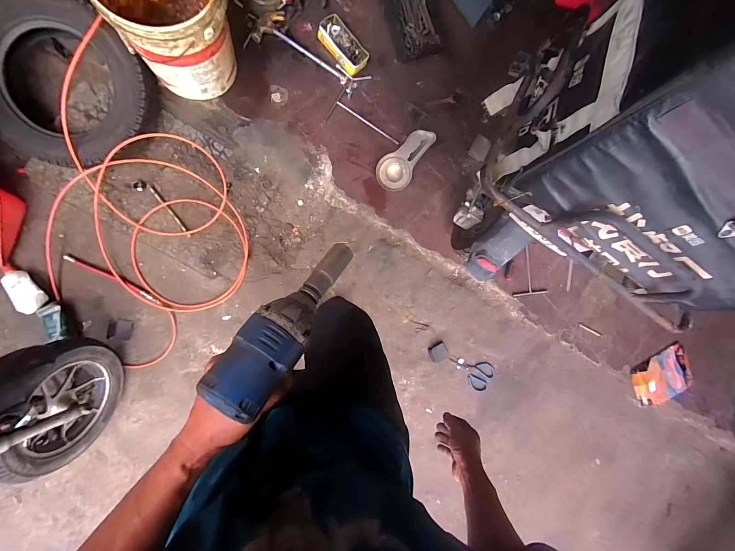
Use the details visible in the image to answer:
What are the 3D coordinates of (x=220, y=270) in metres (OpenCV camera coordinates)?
(-0.558, -0.020, 1.190)

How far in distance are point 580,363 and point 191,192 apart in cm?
169.8

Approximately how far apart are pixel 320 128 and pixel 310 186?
220 mm

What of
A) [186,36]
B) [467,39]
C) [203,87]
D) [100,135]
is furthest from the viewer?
[467,39]

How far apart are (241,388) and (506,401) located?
1386 mm

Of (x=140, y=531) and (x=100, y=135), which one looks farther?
(x=100, y=135)

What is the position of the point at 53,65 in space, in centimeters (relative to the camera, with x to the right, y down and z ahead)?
(-114.1, -76.3, 113.9)

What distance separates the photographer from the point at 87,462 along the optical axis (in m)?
1.147

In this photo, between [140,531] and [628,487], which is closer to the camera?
[140,531]

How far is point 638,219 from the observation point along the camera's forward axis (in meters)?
0.445

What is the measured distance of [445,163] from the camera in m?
1.244

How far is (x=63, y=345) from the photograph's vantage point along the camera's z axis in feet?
3.121

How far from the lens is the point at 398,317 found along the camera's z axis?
1279mm

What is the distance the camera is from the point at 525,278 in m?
1.281

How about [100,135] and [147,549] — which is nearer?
[147,549]

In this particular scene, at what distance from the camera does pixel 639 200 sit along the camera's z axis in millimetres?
425

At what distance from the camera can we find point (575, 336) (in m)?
1.320

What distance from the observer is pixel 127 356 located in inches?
44.68

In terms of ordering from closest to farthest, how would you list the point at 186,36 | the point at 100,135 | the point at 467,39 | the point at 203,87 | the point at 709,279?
the point at 709,279 → the point at 186,36 → the point at 203,87 → the point at 100,135 → the point at 467,39

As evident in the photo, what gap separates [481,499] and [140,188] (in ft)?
4.380

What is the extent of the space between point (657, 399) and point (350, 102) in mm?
1795

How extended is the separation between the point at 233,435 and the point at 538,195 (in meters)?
0.524

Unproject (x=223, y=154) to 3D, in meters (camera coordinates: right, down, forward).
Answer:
(-0.540, -0.456, 1.178)
